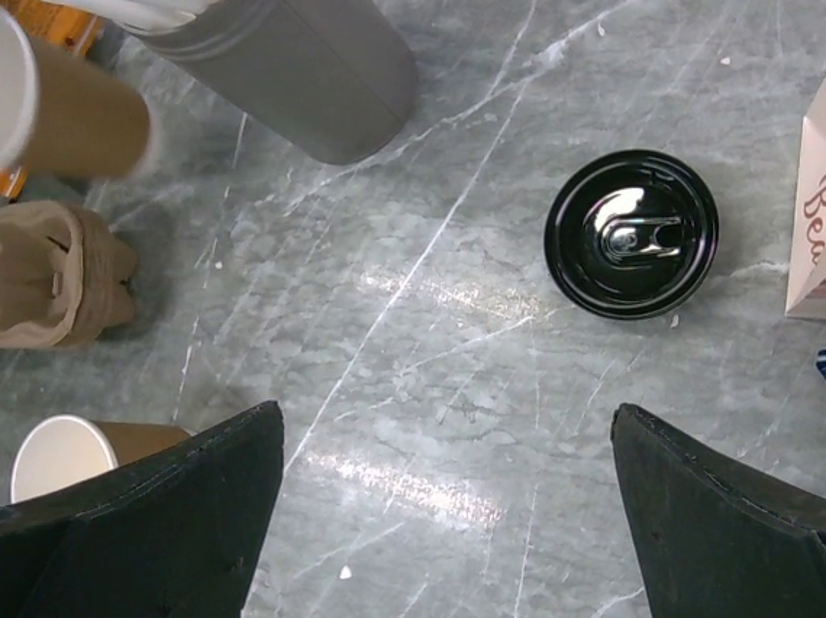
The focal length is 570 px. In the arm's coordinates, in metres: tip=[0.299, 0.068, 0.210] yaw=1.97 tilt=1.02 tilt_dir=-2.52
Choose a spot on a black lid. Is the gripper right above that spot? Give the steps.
Black lid: pixel (632, 233)
Going straight down, the gripper lands at: (578, 408)
Offset right in the picture ≈ 0.036 m
Offset up in the picture ≈ 0.096 m
Picture right, in the arm's axes = (cos(yaw), sin(yaw)) = (cos(1.97), sin(1.97)) = (-0.389, 0.921)
Picture up, in the arm's axes = (-sin(yaw), cos(yaw)) = (-0.921, -0.389)
Move = offset right × picture right + offset up × picture up = 0.036 × (-0.389, 0.921) + 0.096 × (-0.921, -0.389) = (-0.102, -0.004) m
Goal = tip + move = (0.299, 0.068) + (-0.102, -0.004) = (0.197, 0.064) m
Distance to move = √((-0.102)² + (-0.004)²) = 0.102 m
Lined up (within 0.02 m)? 0.102 ≥ 0.02, so no
